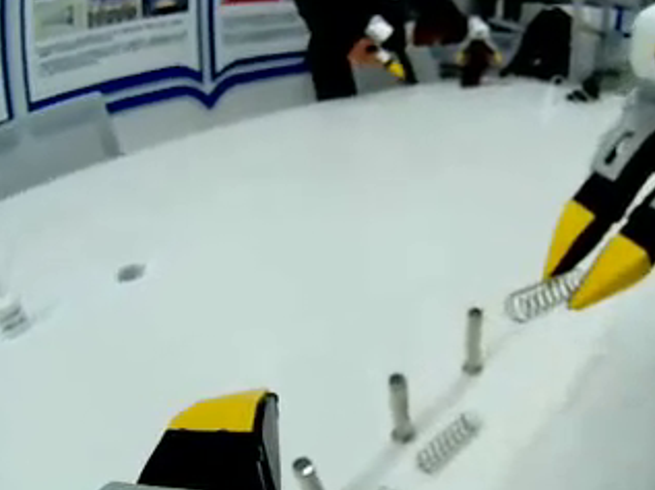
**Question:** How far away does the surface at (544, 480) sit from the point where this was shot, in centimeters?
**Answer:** 22.4 cm.

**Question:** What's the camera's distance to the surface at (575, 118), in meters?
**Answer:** 0.981 m.

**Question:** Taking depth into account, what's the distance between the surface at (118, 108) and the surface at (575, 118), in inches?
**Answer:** 78.2 in.

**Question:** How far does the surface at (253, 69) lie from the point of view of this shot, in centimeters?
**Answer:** 231.6 cm.

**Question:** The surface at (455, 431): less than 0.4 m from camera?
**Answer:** Yes.

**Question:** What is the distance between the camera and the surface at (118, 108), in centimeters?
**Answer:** 193.0 cm.

